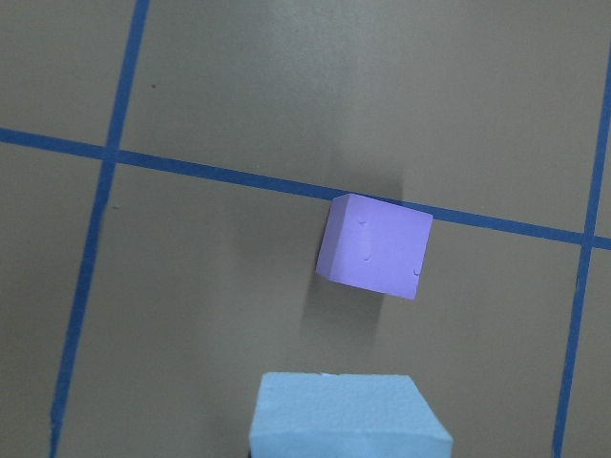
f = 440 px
Which is closer: the spot at [534, 351], the purple block? Return JSON.
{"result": "purple block"}
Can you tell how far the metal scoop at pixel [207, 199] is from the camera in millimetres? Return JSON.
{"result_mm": null}
So how far away from us is the blue block at pixel [348, 418] in this picture in millimetres? Return JSON.
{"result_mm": 132}
Please compute the straight-line distance between the spot at [233, 293] and the spot at [328, 351]. Use millimetres. Return JSON.
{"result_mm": 89}
